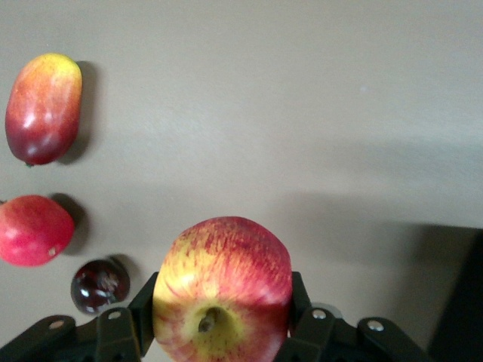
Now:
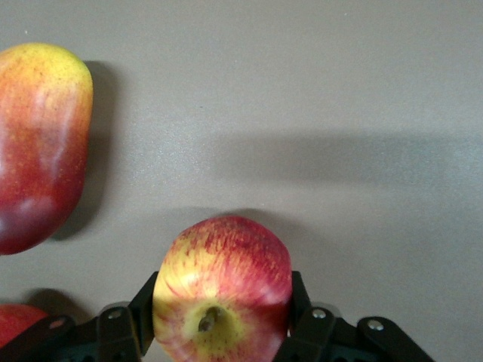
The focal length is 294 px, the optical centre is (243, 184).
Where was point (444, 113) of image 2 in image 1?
[273, 90]
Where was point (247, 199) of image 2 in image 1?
[167, 140]
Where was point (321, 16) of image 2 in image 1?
[205, 34]
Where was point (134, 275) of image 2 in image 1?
[106, 184]
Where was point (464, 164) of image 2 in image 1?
[285, 120]
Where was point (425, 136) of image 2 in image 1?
[263, 103]
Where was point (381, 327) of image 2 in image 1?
on the gripper
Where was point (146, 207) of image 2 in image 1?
[113, 145]
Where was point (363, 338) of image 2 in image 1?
on the gripper
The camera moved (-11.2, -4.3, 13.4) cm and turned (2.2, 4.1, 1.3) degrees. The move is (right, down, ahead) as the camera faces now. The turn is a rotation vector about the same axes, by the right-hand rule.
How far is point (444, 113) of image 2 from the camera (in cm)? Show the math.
Match in image 1: (273, 90)
Lens distortion: small
With the camera's turn undone = (273, 90) rotated by (-2.2, -4.1, -1.3) degrees = (250, 102)
Parallax in x = 250 - 444 = -194 px
Pixels from centre = 250 - 243 = 7 px
Depth = (focal length * move right - pixels from centre * move ahead) / parallax = (294 * (-11.2) - 7 * 13.4) / (-194) = (-3292.8 - 93.8) / (-194) = -3386.6 / (-194) = 17.5 cm
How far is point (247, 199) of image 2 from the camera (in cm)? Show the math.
Match in image 1: (167, 140)
Lens distortion: small
With the camera's turn undone = (167, 140) rotated by (-2.2, -4.1, -1.3) degrees = (144, 153)
Parallax in x = 144 - 247 = -103 px
Pixels from centre = 144 - 243 = -99 px
Depth = (focal length * move right - pixels from centre * move ahead) / parallax = (294 * (-11.2) - (-99) * 13.4) / (-103) = (-3292.8 - (-1326.6)) / (-103) = -1966.2 / (-103) = 19.1 cm
